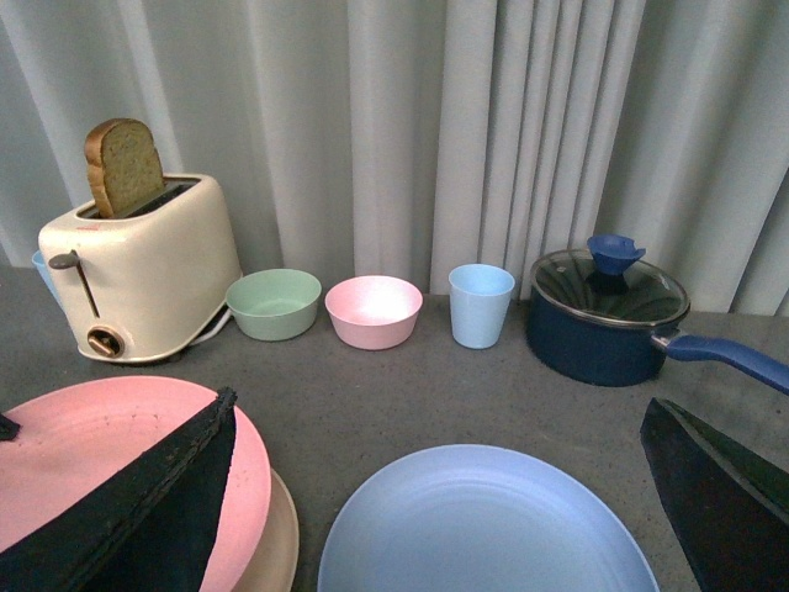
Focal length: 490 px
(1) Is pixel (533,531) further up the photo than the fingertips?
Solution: no
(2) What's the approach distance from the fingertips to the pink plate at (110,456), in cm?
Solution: around 20.8cm
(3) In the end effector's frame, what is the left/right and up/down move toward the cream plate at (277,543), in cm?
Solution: left by 9.2cm, down by 25.4cm
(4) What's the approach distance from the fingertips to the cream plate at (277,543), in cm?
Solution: around 14.0cm
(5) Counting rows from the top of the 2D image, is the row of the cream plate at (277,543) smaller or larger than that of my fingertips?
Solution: larger
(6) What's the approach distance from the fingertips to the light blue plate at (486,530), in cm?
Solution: around 16.2cm
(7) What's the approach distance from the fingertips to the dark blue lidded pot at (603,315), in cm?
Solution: around 34.6cm
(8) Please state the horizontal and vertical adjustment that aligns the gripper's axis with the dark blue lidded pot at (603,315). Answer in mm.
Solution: right by 201mm, down by 189mm
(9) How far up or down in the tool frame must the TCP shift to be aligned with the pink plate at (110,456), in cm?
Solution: down by 24.3cm
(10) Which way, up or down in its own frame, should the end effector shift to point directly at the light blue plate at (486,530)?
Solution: down
